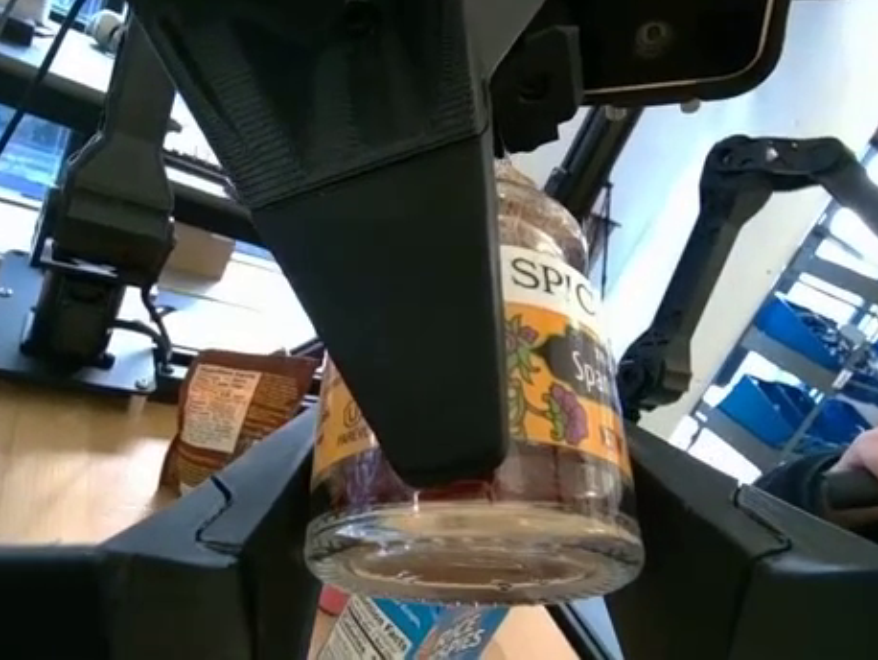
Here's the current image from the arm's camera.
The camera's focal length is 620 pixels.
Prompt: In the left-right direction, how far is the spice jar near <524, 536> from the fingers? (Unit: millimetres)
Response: 4 mm to the right

